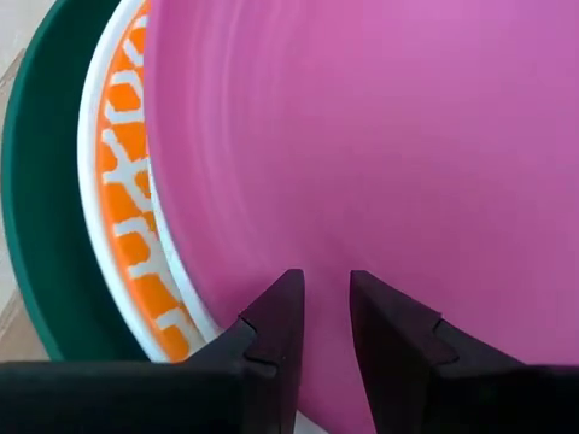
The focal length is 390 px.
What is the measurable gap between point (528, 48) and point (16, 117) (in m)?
0.179

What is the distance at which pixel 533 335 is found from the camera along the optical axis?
0.115 metres

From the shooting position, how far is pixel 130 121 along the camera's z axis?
0.124 meters

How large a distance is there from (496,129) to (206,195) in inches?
3.95

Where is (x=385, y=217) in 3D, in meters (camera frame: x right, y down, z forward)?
(0.030, 0.000, 0.124)

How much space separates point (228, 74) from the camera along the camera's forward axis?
12.7cm

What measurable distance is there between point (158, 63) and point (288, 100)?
4.2cm

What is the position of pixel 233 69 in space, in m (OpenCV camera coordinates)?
(-0.018, -0.048, 0.127)

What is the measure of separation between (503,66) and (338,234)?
8.7cm

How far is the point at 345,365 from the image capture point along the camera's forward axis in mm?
105

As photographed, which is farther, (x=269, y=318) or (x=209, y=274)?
(x=209, y=274)

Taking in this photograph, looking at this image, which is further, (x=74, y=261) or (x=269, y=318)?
(x=74, y=261)

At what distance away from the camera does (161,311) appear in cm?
10.9

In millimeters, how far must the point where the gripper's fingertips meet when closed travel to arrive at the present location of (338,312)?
9

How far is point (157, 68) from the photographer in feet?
0.386

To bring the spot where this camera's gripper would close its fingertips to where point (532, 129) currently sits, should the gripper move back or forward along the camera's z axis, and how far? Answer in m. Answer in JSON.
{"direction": "forward", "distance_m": 0.025}

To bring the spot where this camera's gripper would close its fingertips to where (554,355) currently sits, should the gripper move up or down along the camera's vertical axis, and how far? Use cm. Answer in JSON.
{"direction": "down", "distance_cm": 2.1}

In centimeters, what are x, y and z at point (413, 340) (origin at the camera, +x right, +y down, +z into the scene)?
(2.1, 2.1, 6.5)

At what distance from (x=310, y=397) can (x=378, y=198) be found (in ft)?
0.206

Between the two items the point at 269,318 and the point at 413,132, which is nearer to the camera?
the point at 269,318

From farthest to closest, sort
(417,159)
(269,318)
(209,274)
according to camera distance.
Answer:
(417,159) > (209,274) > (269,318)

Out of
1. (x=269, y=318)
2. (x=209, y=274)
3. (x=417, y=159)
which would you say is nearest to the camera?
(x=269, y=318)

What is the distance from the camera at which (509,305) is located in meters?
0.118

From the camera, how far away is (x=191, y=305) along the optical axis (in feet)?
0.355

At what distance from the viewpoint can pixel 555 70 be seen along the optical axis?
0.139m

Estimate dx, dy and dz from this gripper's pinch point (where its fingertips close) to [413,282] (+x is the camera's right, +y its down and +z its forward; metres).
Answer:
(0.027, 0.000, 0.009)

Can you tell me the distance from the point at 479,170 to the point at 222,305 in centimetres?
9.4
